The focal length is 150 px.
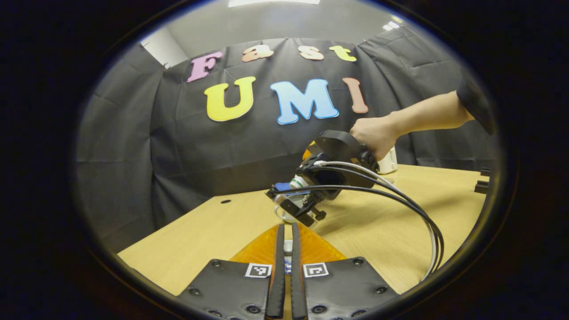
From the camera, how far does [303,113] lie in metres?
0.779

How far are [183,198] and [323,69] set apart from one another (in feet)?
4.648

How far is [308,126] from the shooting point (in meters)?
0.782

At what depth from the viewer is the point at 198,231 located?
34.5 cm

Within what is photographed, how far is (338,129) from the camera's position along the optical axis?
79.0 centimetres

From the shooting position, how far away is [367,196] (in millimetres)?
421

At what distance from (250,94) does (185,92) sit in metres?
0.558

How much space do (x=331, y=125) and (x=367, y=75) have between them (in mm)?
648

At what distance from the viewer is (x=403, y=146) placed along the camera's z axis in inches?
29.09

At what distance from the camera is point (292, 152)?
785 millimetres

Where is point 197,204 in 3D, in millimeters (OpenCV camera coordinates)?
(-589, 328, 797)

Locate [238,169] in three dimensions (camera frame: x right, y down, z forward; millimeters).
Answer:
(-261, 51, 788)

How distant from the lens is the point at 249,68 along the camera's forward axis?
2.534 feet

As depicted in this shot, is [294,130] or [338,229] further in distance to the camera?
[294,130]

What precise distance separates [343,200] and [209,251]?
45.0 cm

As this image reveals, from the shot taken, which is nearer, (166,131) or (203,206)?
(203,206)

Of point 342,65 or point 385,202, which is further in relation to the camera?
point 342,65
